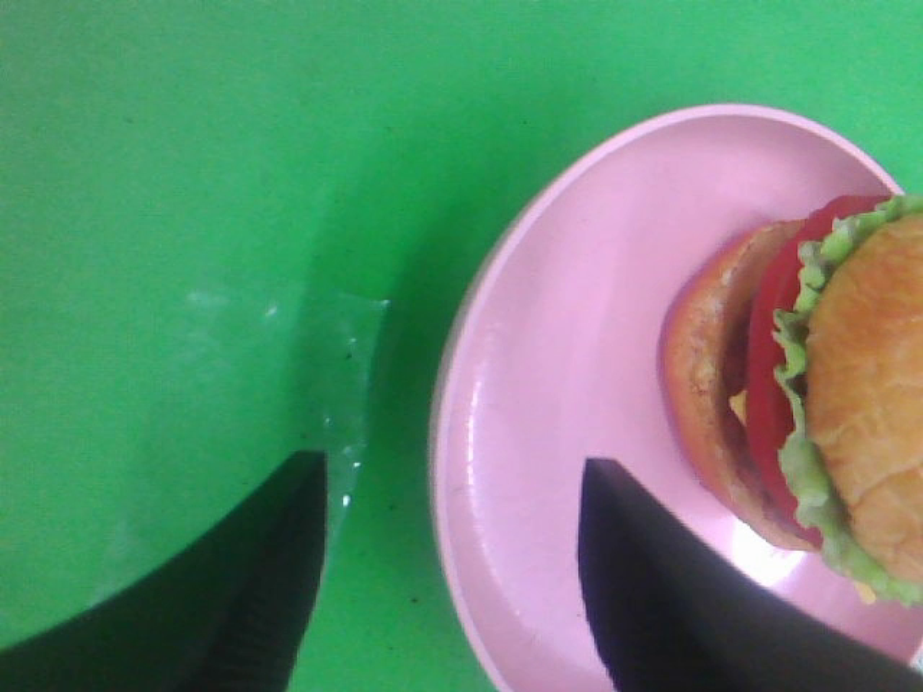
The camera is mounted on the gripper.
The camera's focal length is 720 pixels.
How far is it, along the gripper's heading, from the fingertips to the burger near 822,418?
Around 6.8 centimetres to go.

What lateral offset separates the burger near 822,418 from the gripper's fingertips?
It comes to 9.7 centimetres to the right.

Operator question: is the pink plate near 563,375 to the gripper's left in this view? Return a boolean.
False

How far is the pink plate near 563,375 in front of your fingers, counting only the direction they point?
10.6 centimetres.

